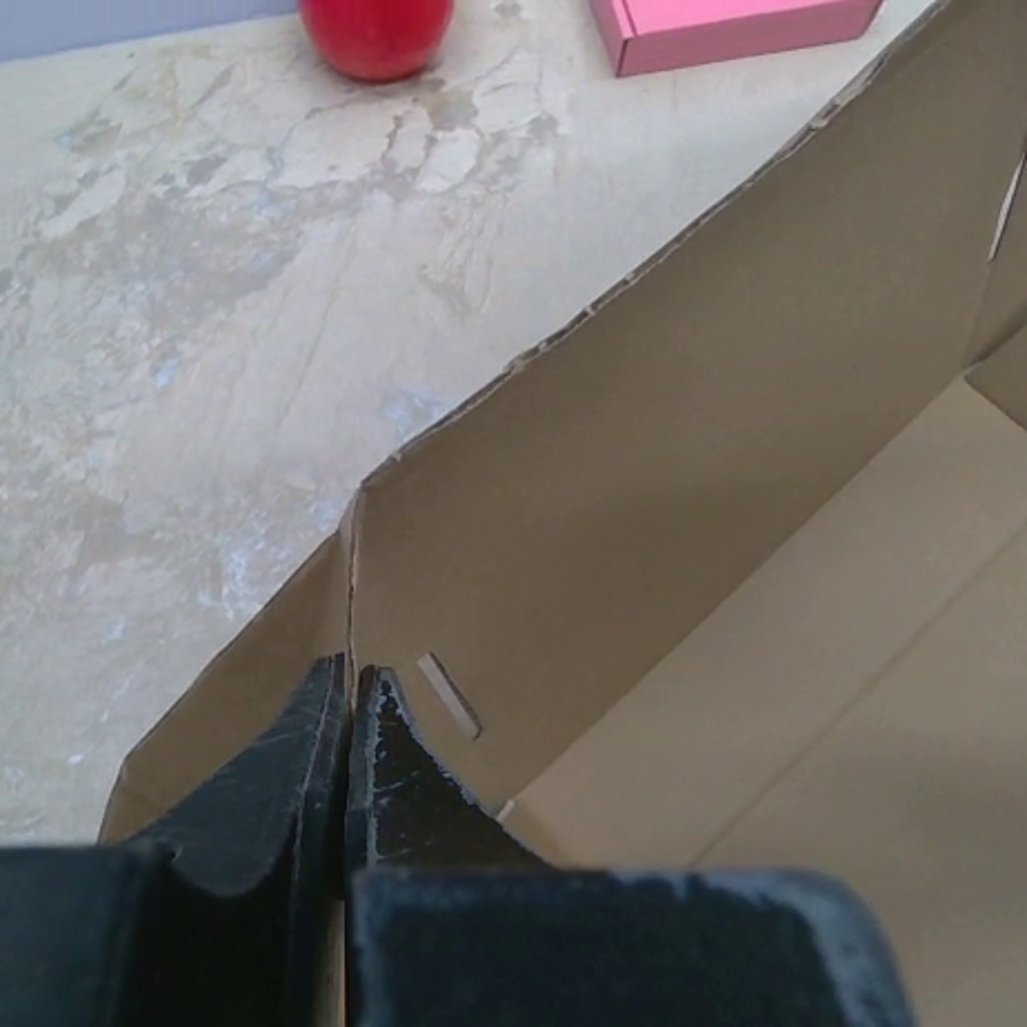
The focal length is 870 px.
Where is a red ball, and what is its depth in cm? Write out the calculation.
Position in the image: (367, 38)
Edge pixels: (314, 41), (441, 41)
Size in pixels = 441 - 314 = 127 px
True size ≈ 6.1 cm
Distance from the camera = focal length * true size / size in pixels = 870 * 6.1 / 127 = 41.8 cm
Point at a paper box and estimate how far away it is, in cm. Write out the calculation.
Position in the image: (652, 38)
Edge pixels: (603, 37), (856, 37)
Size in pixels = 856 - 603 = 253 px
True size ≈ 12.9 cm
Distance from the camera = focal length * true size / size in pixels = 870 * 12.9 / 253 = 44.4 cm
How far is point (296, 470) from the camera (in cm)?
36.8
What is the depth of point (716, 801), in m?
0.301
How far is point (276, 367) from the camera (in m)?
0.385
